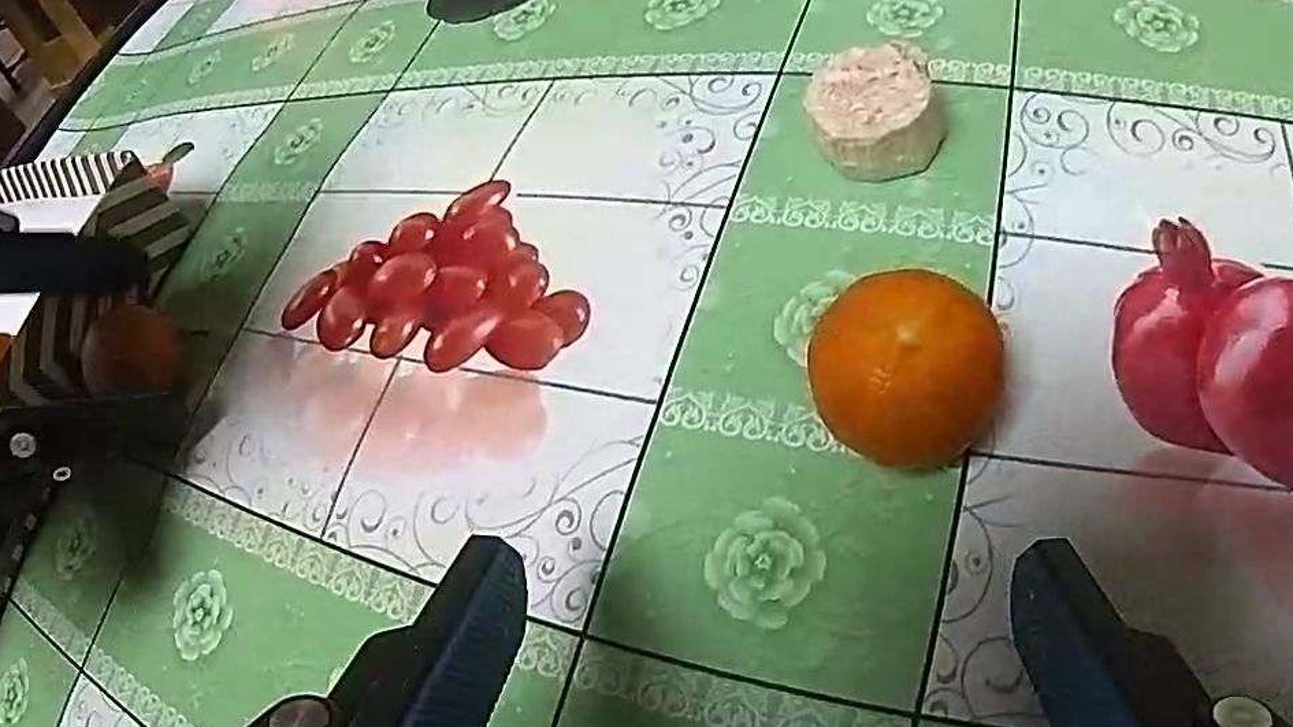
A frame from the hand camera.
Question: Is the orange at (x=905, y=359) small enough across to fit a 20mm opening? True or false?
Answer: false

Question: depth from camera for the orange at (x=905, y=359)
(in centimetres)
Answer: around 12.5cm

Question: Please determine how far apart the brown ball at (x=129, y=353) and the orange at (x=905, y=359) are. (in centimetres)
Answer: around 19.6cm

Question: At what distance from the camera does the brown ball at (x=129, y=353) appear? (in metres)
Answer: around 0.177m

